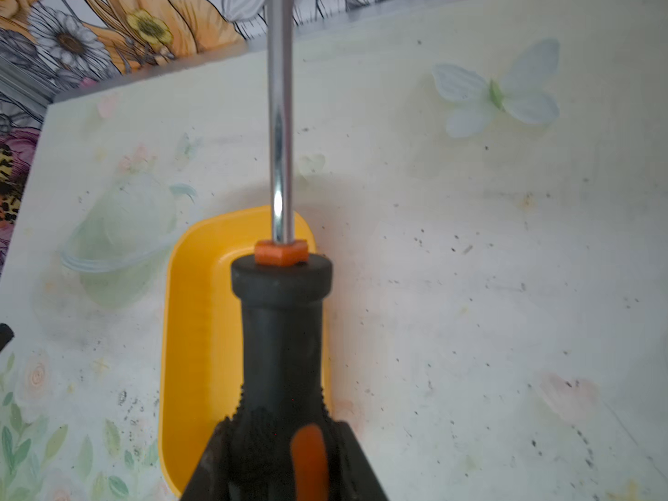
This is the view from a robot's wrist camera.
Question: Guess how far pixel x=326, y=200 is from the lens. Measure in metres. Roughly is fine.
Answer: 0.35

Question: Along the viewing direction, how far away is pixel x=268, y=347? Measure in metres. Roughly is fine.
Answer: 0.07

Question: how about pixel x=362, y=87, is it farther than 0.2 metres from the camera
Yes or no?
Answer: yes

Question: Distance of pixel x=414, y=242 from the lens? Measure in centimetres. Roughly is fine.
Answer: 32

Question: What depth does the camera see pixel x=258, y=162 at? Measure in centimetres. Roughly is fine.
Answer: 38

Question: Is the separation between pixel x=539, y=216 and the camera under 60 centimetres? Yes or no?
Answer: yes

